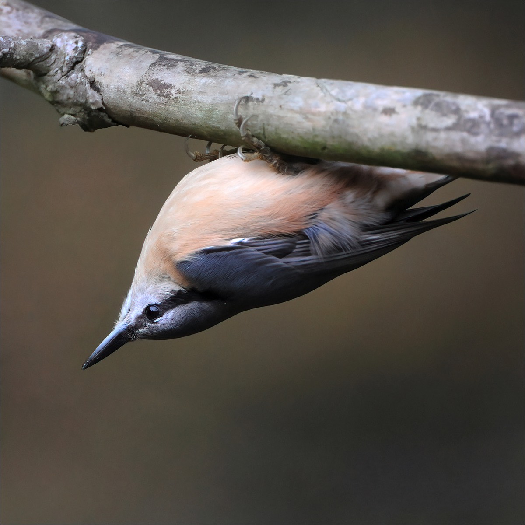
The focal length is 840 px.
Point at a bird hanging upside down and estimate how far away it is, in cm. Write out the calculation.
Pixel: (263, 238)
Edge pixels: (82, 367), (452, 178)
Apparent size = √((452 - 82)² + (367 - 178)²) = 415 px
Actual size ≈ 12.8 cm
Distance = focal length × actual size / apparent size = 840 × 12.8 / 415 = 25.9 cm
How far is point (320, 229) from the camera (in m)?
0.258
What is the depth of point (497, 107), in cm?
20.5
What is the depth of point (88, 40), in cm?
27.6
